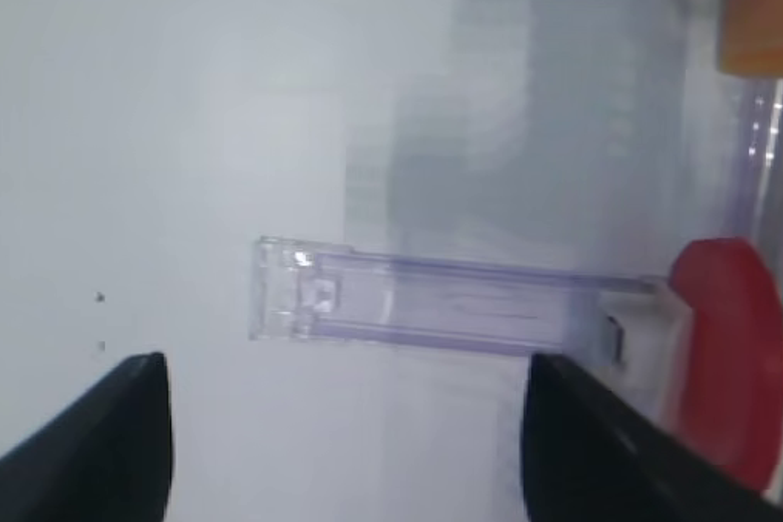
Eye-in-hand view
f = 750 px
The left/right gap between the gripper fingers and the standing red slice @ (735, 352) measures 10.4 cm right.
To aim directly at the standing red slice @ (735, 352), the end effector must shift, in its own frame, down.
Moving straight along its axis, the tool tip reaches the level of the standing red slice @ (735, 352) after 7.0 cm.
